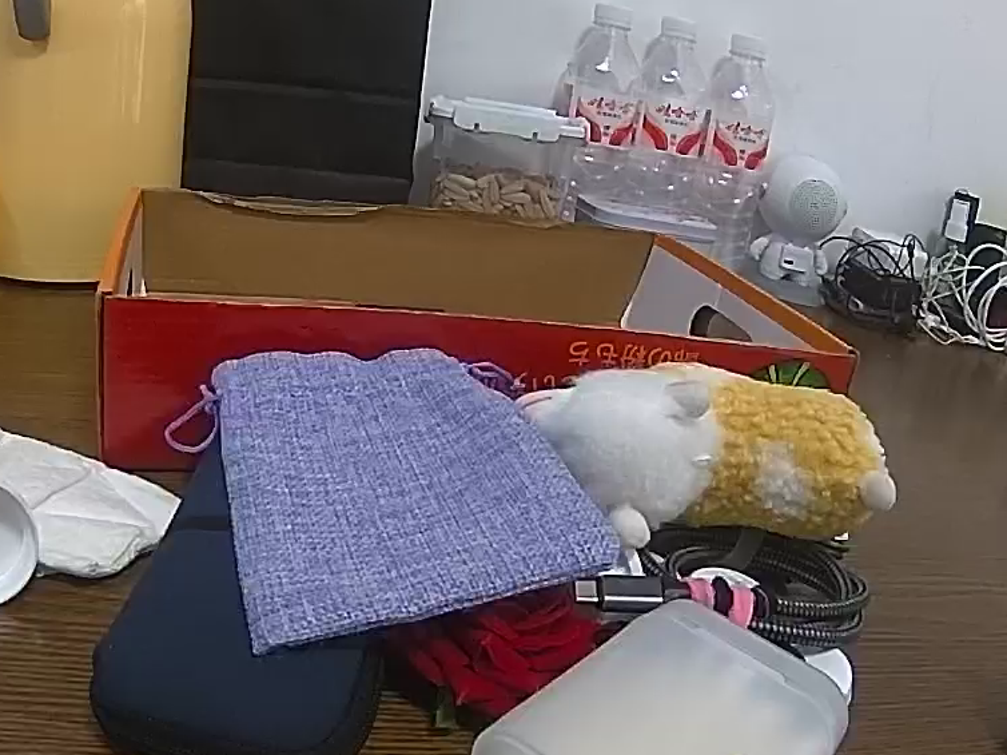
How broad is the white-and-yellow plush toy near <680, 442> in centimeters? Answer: 5.6 centimetres
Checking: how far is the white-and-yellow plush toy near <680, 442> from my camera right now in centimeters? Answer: 29.5 centimetres
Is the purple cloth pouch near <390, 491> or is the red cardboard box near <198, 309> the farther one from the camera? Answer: the red cardboard box
